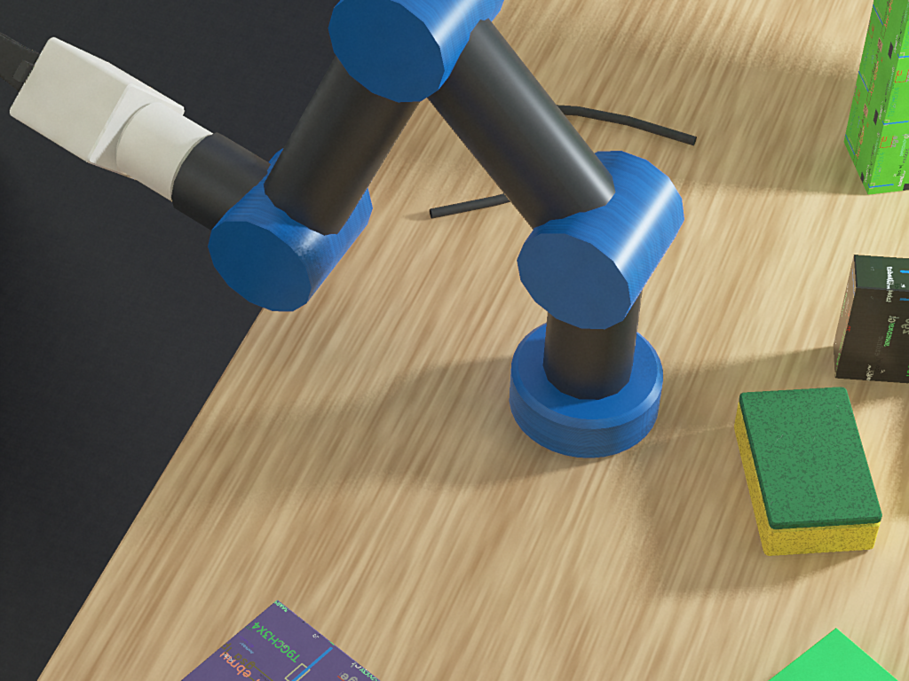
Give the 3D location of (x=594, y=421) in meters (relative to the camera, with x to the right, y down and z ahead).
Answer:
(0.083, 0.048, 1.327)

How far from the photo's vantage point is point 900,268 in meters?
1.35

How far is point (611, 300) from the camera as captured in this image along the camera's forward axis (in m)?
1.25

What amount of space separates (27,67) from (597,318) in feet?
1.25

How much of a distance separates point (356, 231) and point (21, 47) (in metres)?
0.24

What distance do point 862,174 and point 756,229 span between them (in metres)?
0.09

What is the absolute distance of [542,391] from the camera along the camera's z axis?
134.1 cm

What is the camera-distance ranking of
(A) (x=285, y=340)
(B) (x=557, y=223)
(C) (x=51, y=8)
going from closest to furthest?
1. (B) (x=557, y=223)
2. (A) (x=285, y=340)
3. (C) (x=51, y=8)

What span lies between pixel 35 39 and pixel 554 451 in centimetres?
154.5

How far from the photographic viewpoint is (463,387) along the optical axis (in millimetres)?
1388

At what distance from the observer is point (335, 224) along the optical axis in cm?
131.5

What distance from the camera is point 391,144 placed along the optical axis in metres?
1.27

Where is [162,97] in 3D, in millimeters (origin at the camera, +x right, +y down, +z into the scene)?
(-180, -150, 1386)

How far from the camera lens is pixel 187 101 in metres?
2.65

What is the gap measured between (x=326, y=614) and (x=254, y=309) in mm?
1184

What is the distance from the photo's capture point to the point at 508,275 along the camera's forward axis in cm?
145.4

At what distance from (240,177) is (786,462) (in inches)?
14.29

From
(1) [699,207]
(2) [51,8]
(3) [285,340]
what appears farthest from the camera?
(2) [51,8]

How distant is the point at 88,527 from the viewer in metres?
2.22

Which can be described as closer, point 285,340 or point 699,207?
point 285,340

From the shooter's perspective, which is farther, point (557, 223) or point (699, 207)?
point (699, 207)

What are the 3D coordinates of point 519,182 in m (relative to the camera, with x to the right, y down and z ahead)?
(0.036, -0.087, 1.236)

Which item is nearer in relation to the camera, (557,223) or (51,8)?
(557,223)
